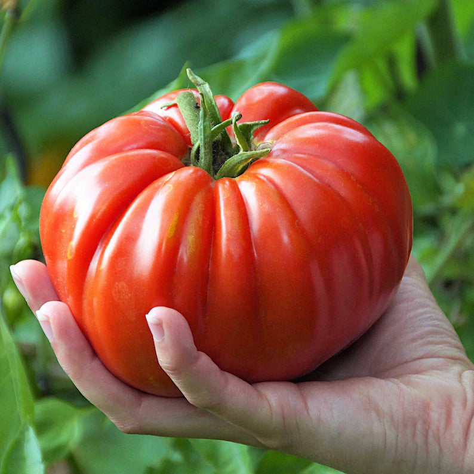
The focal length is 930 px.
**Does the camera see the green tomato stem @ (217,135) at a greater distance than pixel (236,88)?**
No

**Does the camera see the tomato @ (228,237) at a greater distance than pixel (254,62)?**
No

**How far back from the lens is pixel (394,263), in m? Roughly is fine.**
0.33

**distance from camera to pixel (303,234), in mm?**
303

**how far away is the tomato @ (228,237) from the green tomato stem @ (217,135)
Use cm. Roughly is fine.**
4

